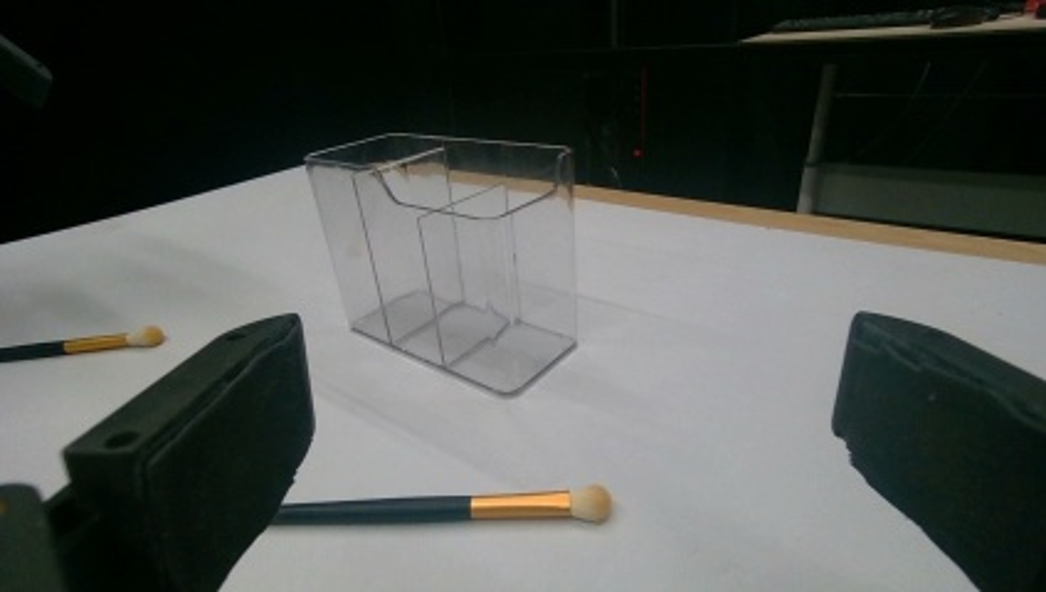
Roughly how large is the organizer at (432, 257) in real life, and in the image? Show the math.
Actual size ≈ 12.2 cm
Edge pixels: (441, 139), (441, 368)
Apparent size = 368 - 139 = 229 px
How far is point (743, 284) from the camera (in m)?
0.33
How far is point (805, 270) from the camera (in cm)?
33.8
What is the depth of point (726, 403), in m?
0.23
